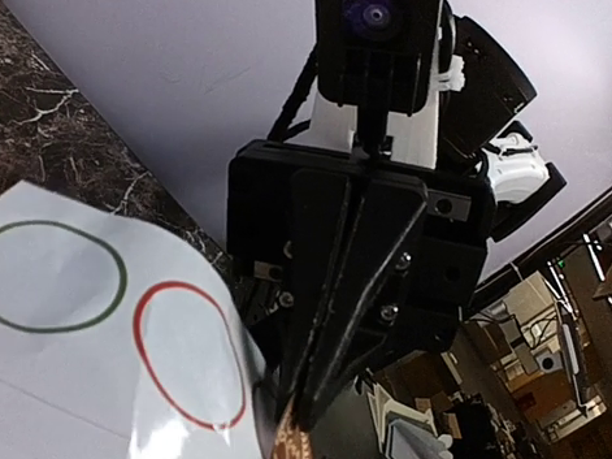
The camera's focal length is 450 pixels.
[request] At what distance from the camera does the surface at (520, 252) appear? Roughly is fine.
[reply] 73 cm.
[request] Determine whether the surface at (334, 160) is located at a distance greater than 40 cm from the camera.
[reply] No.
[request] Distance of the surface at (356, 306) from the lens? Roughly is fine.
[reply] 11 cm.
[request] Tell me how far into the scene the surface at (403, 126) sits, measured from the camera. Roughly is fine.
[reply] 16 cm.
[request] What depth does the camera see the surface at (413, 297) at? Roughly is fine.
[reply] 17 cm.
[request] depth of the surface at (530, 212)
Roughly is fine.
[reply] 46 cm.
